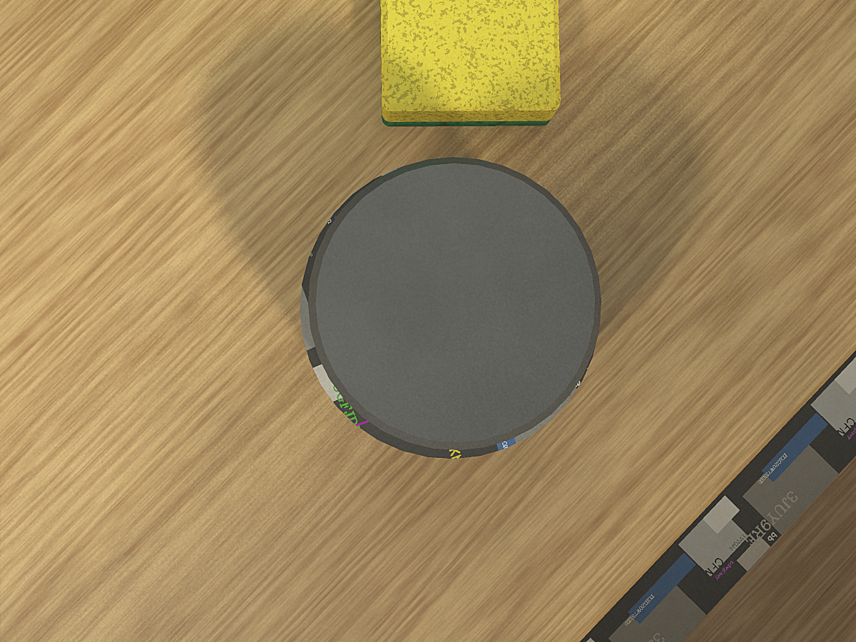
Query: From the camera's viewpoint, is the spot at pixel (55, 496) closer in than the jar near (451, 307)? Format: JSON
Result: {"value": false}
Query: Depth to the spot at pixel (413, 417), please. I need it in inches. Format: JSON
Result: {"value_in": 11.4}
Query: Depth ordering question: the spot at pixel (496, 154) in front of the spot at pixel (506, 283) relative to the camera? Format: JSON
Result: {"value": false}
